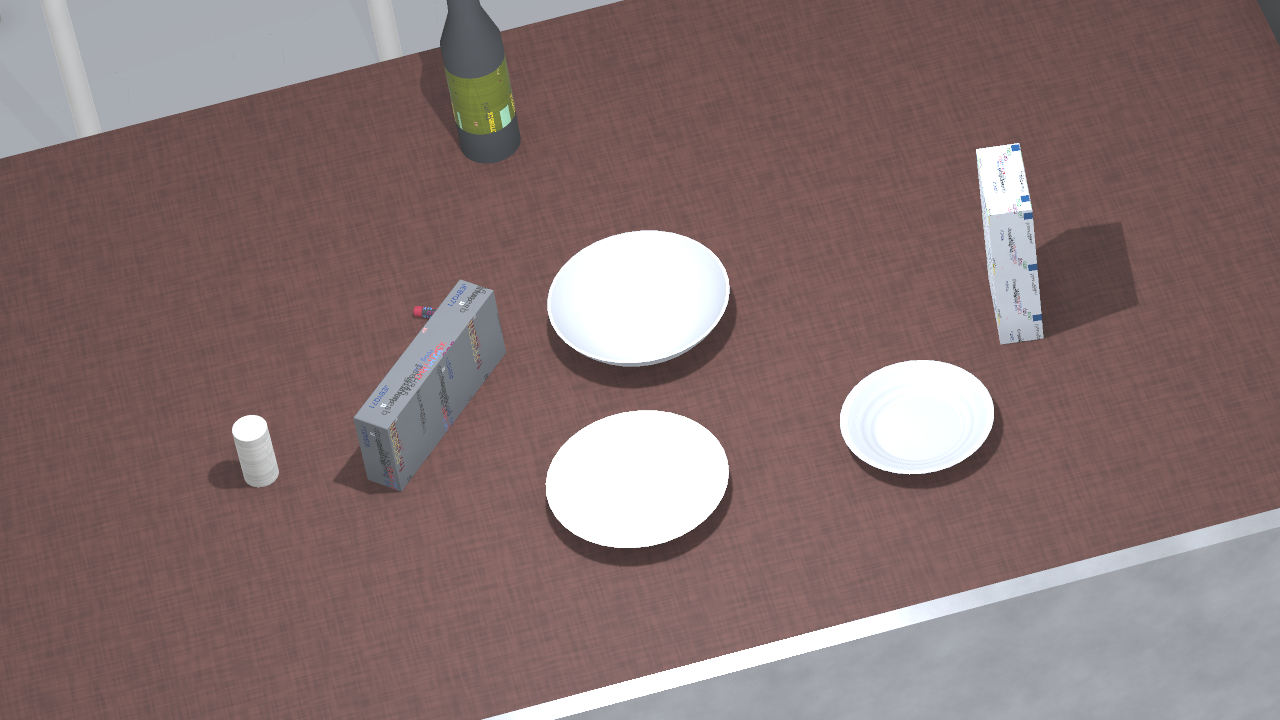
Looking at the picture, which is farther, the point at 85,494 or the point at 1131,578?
the point at 85,494

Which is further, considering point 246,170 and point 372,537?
point 246,170

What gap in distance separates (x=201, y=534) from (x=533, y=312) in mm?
394

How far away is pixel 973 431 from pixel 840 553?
0.178 metres

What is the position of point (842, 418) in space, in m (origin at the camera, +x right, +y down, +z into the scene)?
(0.186, 0.054, 4.568)

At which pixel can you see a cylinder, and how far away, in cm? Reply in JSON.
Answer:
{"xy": [255, 451], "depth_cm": 458.8}

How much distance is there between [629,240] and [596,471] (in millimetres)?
269

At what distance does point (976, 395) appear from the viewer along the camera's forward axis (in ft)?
15.005

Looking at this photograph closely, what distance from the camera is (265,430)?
458.3 centimetres

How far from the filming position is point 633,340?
469.0 centimetres

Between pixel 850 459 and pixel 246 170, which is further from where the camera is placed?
pixel 246 170

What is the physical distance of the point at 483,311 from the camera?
4637 millimetres

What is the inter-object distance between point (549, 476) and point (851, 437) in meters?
0.279

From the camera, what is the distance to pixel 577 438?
4589mm

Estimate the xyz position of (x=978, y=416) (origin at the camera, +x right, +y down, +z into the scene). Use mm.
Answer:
(310, 52, 4559)

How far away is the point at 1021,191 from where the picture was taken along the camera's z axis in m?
4.526

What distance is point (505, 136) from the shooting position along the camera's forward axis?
191.61 inches

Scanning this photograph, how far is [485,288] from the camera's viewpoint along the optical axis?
15.236ft
